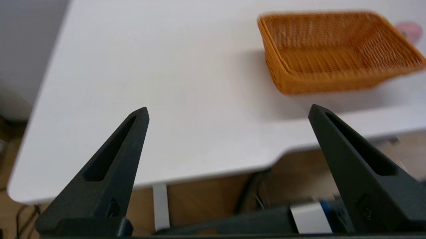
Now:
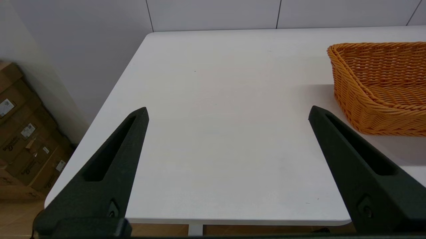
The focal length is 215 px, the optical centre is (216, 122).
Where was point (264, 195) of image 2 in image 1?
[209, 155]
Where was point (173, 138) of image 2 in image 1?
[126, 116]
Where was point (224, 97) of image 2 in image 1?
[169, 69]
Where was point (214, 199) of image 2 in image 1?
[169, 164]
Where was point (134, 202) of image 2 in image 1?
hidden
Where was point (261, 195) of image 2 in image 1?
[206, 155]
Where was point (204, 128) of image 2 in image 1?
[154, 103]
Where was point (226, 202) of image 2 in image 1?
[179, 165]
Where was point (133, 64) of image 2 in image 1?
[66, 36]
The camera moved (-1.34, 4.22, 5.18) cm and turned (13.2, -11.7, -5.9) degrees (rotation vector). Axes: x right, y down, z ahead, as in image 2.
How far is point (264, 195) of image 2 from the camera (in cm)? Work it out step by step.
Match in image 1: (209, 155)
Lens distortion: small
Without the rotation = (209, 155) rotated by (-13.2, 11.7, 5.9) degrees = (248, 211)
Disparity in x = 248 - 264 = -16 px
Pixels from centre = 248 - 216 = 32 px
Depth = (focal length * move right - pixels from centre * move ahead) / disparity = (215 * (-1.34) - 32 * 5.18) / (-16) = (-288.1 - 165.76) / (-16) = -453.86 / (-16) = 28.4 cm
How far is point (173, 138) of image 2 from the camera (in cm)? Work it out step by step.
Match in image 1: (126, 116)
Lens distortion: small
Without the rotation = (126, 116) rotated by (-13.2, 11.7, 5.9) degrees = (172, 158)
Disparity in y = 158 - 138 = 20 px
Pixels from centre = 158 - 122 = 36 px
Depth = (focal length * move down - pixels from centre * move ahead) / disparity = (215 * 4.22 - 36 * 5.18) / 20 = (907.3 - 186.48) / 20 = 720.82 / 20 = 36.0 cm
